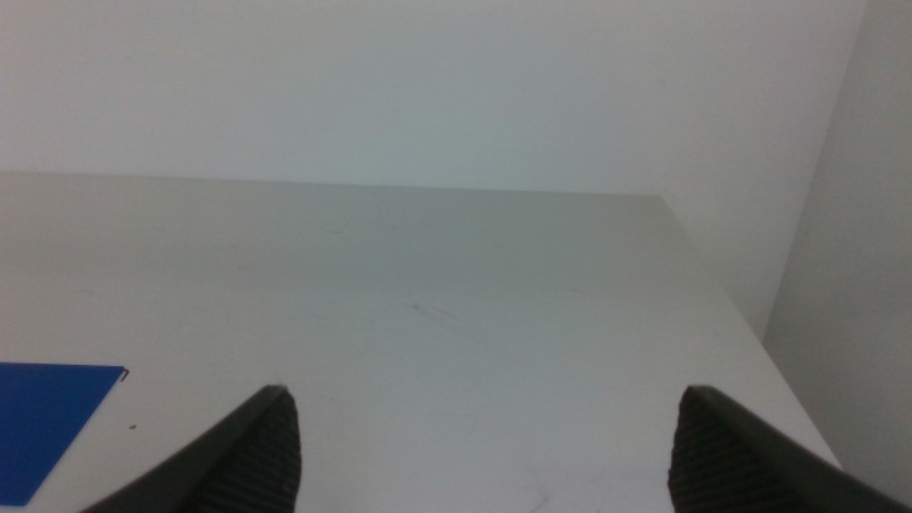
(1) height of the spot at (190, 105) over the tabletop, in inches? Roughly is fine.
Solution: 3
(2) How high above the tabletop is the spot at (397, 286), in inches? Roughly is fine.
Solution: 0
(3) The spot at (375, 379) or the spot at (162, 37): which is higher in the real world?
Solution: spot at (162, 37)
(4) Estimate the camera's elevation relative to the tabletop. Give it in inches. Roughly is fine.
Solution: 9
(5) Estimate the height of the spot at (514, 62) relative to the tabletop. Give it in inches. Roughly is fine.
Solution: 5
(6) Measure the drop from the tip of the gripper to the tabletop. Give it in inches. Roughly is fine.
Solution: 6
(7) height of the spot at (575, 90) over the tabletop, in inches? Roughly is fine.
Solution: 4
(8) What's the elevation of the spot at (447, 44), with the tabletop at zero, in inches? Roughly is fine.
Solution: 6
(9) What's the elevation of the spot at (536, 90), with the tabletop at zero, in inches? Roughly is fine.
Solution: 4
